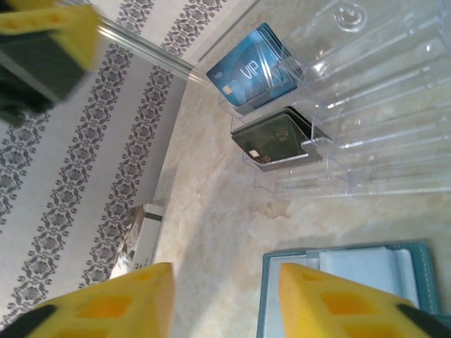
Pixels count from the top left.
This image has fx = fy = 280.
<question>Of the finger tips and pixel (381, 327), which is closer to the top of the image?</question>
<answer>the finger tips</answer>
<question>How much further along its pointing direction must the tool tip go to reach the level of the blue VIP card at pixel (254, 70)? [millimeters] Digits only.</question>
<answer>192</answer>
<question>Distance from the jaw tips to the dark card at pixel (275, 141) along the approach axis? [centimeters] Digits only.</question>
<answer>17.9</answer>
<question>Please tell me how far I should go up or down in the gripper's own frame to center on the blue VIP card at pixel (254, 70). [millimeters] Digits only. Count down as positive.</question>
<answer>-46</answer>
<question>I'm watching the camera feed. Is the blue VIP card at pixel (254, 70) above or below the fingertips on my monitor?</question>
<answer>above</answer>
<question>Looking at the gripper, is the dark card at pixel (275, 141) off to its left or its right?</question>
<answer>right</answer>
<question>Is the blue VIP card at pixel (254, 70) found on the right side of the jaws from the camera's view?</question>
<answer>yes</answer>
